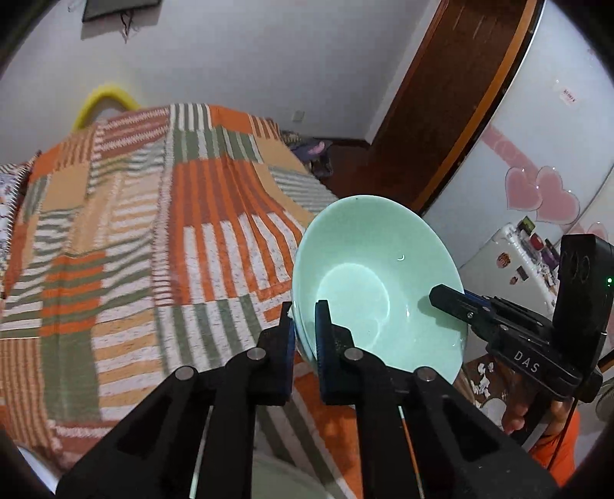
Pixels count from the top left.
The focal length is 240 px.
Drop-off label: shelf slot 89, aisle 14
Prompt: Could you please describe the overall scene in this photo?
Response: A gripper with black fingers is holding up a pale green, round dish in a room. Behind it is a bed with a striped patchwork cover, along with a dark wooden door and a pale wall decorated with pink hearts. A hand is holding a second black device on the right.

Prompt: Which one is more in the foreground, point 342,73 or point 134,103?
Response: point 134,103

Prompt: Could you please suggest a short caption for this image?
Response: Gripper holding a dish in a bedroom

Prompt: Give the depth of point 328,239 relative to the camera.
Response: 16.2 centimeters

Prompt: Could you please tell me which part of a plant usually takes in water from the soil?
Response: The roots usually take in water from the soil.

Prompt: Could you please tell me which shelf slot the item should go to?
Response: The item should go to shelf slot 89.

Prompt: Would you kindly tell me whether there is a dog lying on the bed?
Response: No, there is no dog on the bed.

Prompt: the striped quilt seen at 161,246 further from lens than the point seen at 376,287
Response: yes

